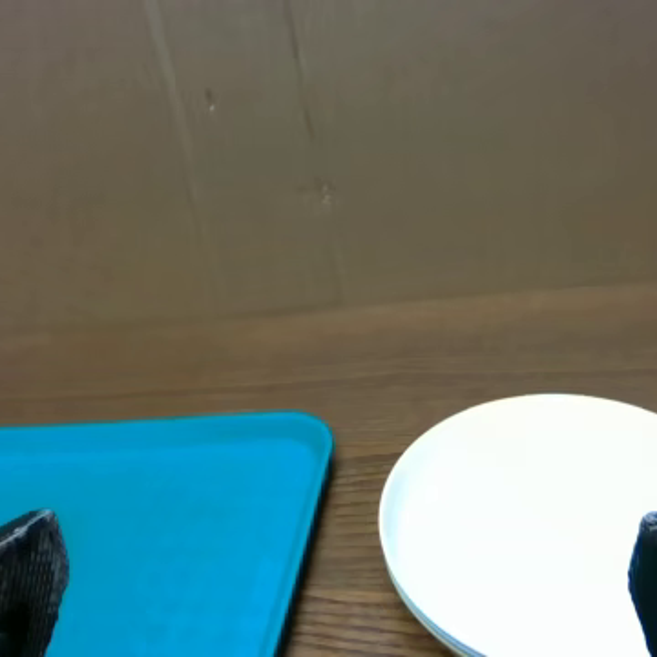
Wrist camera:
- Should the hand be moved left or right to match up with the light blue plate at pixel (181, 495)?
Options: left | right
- left
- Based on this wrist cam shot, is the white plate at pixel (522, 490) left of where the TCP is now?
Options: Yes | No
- No
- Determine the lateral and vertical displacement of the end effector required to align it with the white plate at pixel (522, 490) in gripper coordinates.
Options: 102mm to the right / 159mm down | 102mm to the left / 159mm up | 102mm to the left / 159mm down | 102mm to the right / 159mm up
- 102mm to the right / 159mm down
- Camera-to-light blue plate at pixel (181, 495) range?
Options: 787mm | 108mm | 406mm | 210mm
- 406mm
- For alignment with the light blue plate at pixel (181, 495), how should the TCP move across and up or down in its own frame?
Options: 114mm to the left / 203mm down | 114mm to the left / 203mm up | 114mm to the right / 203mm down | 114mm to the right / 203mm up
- 114mm to the left / 203mm down
